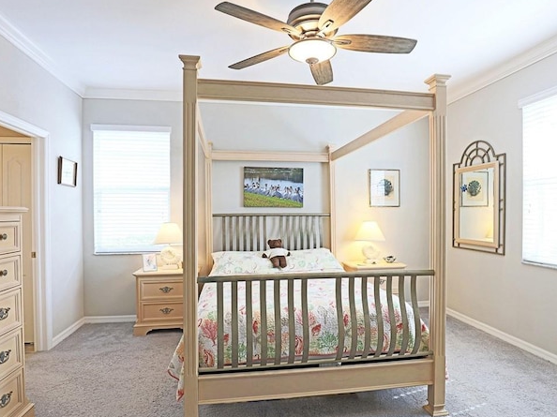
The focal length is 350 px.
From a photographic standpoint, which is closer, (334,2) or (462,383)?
(334,2)

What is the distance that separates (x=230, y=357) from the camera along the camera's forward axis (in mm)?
2098

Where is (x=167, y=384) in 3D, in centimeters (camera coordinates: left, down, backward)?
(83, 132, -258)

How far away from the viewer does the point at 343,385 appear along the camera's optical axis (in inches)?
83.5

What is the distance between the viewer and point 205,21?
8.66ft

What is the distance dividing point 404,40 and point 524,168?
209cm

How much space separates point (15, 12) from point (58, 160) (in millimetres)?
1398

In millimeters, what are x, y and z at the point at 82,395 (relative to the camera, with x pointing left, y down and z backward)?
(1374, 1319, -2433)

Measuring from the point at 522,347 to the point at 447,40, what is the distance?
2842 mm

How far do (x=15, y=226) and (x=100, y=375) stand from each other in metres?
1.41

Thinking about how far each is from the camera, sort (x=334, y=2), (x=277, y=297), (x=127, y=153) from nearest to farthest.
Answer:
1. (x=334, y=2)
2. (x=277, y=297)
3. (x=127, y=153)

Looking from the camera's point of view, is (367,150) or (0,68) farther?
(367,150)

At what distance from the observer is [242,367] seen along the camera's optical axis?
2.05 metres

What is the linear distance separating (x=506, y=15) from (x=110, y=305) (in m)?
4.73

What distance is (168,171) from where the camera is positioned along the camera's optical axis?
4.22m

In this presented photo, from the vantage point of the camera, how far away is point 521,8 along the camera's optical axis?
247cm

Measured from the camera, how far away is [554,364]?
287cm

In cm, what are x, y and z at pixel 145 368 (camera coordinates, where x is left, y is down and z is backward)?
(110, 133, -286)

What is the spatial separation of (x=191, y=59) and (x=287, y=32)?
580mm

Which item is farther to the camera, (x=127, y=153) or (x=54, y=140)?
(x=127, y=153)

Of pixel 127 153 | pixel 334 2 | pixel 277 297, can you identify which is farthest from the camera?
pixel 127 153

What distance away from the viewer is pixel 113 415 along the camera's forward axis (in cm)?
219

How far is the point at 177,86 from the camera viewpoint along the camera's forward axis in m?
4.02
